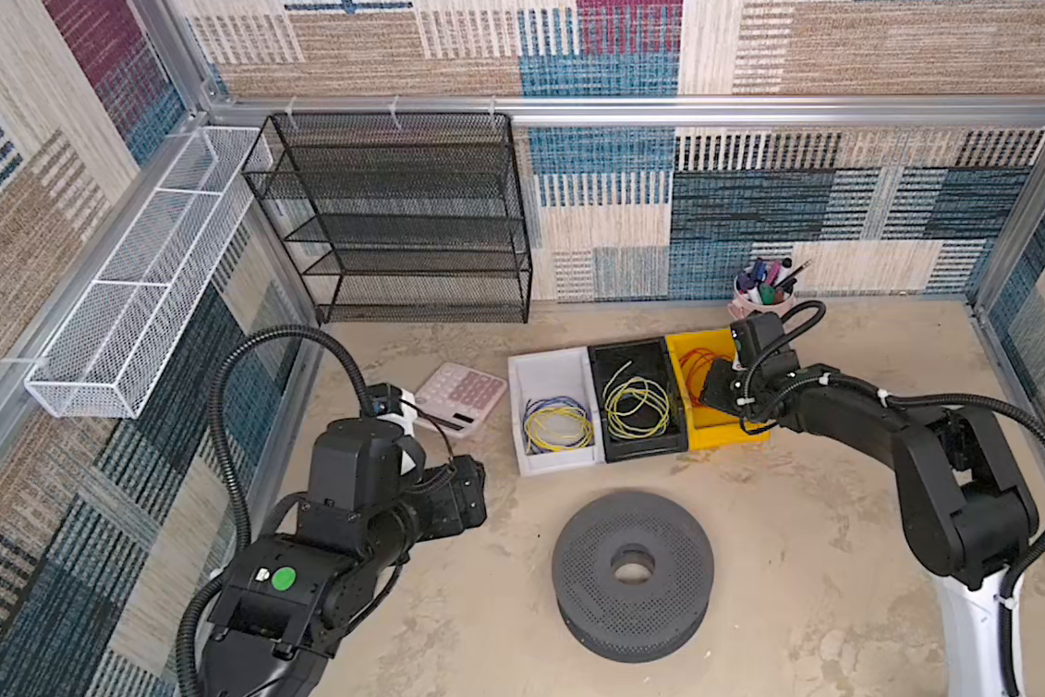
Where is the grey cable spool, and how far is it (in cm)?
(625, 623), 80.9 cm
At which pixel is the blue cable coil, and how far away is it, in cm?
(565, 424), 101.6 cm
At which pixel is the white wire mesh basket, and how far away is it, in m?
(111, 352), 0.716 m
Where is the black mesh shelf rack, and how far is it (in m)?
(412, 217), 1.125 m
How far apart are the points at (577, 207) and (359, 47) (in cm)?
38.1
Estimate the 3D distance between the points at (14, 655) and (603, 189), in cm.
89.4
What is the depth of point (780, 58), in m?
0.947
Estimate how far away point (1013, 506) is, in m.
0.585
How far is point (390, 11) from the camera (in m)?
0.878
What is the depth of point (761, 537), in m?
0.953
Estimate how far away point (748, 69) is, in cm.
95.9
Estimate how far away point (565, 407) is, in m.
1.075
